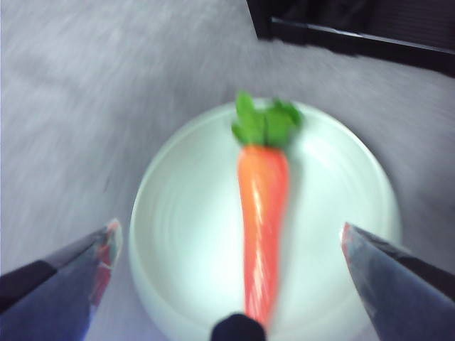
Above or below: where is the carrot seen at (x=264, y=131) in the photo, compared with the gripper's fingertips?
In the photo, the carrot seen at (x=264, y=131) is above the gripper's fingertips.
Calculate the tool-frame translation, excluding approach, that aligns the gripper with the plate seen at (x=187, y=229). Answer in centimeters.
It's 3.9 centimeters left and 7.5 centimeters down.
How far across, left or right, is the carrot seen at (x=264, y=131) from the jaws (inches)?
1.0 inches right, roughly.
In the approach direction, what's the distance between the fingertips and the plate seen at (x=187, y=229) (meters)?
Something like 0.123 meters.
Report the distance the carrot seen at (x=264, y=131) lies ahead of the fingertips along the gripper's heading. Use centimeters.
12.0 centimeters from the fingertips.
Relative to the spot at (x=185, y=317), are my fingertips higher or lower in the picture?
The fingertips are higher in the picture.
